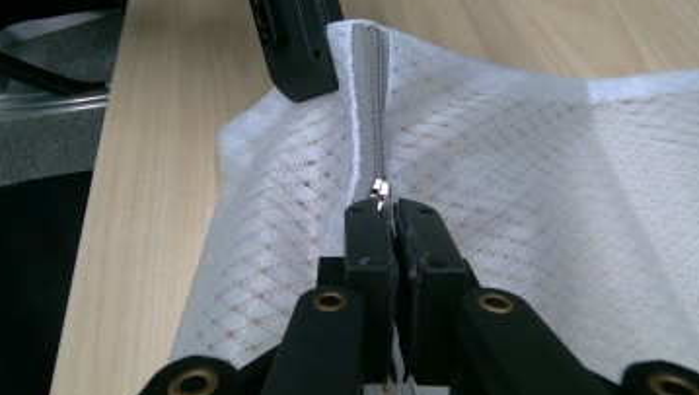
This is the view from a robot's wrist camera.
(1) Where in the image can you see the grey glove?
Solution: The camera can't see the grey glove from here.
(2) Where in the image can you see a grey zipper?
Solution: <368, 94>
